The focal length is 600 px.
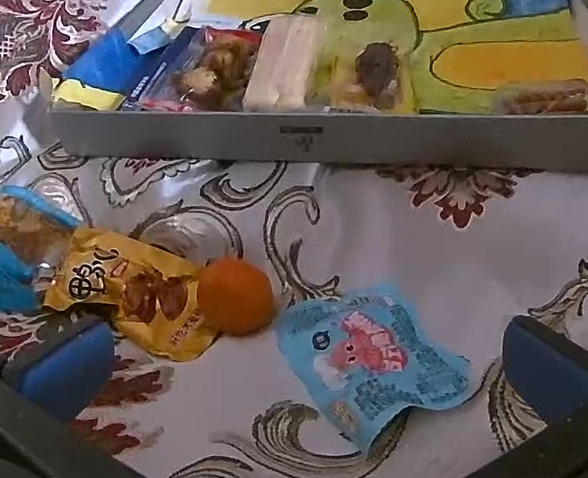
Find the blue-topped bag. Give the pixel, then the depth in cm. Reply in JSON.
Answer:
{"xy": [10, 251], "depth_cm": 30.2}

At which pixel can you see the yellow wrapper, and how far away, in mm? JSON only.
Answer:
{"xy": [133, 290], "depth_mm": 296}

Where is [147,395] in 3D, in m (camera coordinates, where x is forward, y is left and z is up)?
(0.237, 0.060, -0.065)

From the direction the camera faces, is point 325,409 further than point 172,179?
No

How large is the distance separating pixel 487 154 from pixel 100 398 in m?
0.22

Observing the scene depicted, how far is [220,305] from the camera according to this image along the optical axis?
0.28m

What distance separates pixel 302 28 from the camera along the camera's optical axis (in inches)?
15.38

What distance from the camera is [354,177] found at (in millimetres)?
324

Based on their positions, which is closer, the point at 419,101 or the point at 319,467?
the point at 319,467

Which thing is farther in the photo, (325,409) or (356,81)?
(356,81)

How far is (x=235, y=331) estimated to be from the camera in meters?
0.28

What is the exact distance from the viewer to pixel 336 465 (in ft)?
0.69

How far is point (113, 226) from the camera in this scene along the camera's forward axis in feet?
1.08

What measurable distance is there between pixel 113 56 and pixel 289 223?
20.0 cm

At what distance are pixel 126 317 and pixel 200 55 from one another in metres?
0.20

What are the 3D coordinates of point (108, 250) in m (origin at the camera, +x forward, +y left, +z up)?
(0.314, 0.100, -0.007)

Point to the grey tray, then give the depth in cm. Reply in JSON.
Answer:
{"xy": [342, 141], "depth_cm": 31.1}

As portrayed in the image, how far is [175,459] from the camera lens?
0.20 meters

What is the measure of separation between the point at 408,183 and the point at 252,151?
8.7cm

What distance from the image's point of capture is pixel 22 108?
0.39 meters

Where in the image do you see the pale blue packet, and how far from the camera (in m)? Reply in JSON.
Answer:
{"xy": [373, 359], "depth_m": 0.241}

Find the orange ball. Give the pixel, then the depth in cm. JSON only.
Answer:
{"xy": [235, 294], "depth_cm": 27.7}
